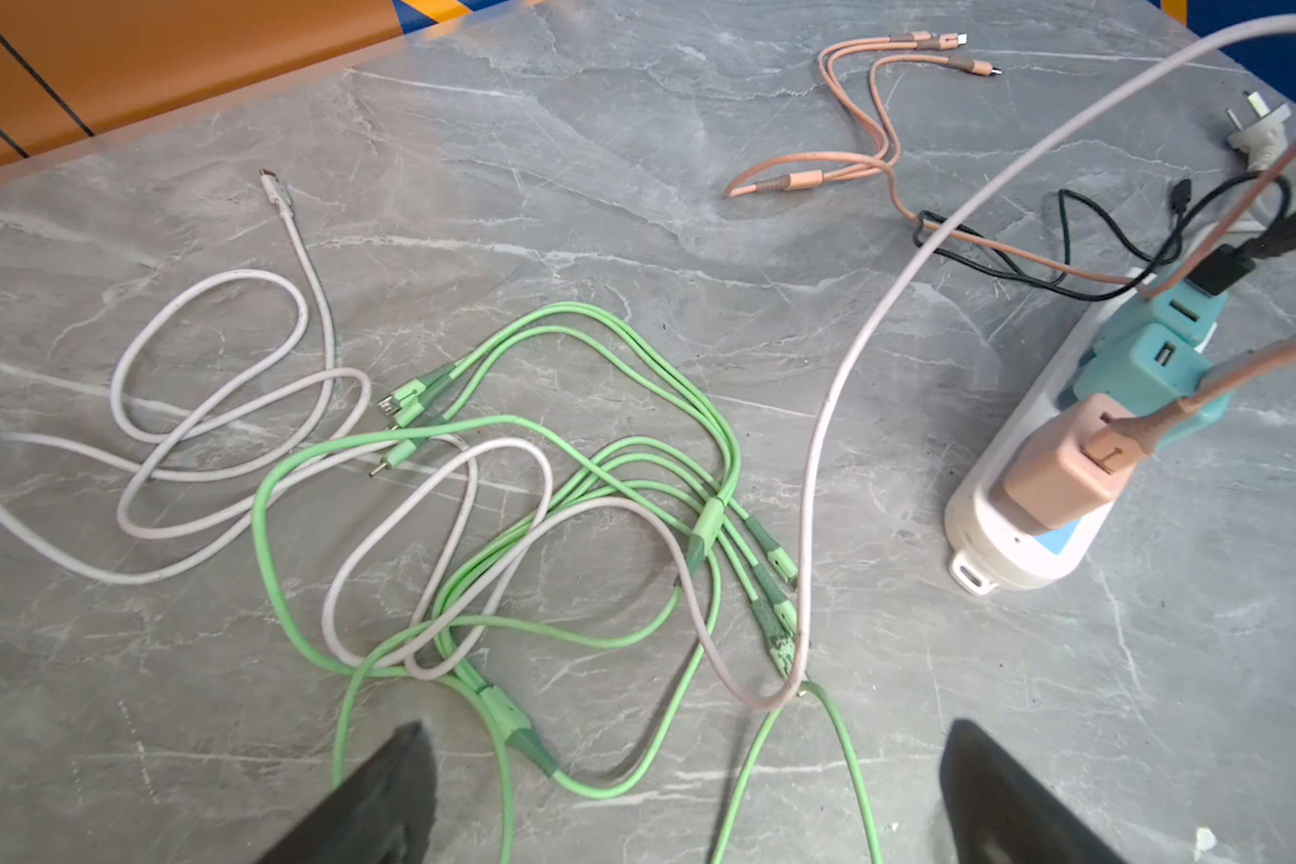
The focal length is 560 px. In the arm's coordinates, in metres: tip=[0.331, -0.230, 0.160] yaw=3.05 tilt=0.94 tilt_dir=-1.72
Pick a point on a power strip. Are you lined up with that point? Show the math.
Power strip: pixel (1003, 559)
Where the gripper would land if lowered vertically: (664, 742)
Offset right in the image ≈ 0.143 m
Offset up in the image ≈ 0.065 m
Image right, in the arm's axes = (cos(yaw), sin(yaw)) = (cos(3.05), sin(3.05)) = (-0.996, 0.091)
Image up, in the arm's axes = (-sin(yaw), cos(yaw)) = (-0.091, -0.996)
Move = offset right × image right + offset up × image up = 0.143 × (-0.996, 0.091) + 0.065 × (-0.091, -0.996) = (-0.148, -0.052) m
New position = tip + move = (0.331, -0.230) + (-0.148, -0.052) = (0.183, -0.282) m
Distance to move = √((-0.148)² + (-0.052)²) = 0.157 m
Lined up (within 0.02 m)? 0.157 ≥ 0.02, so no
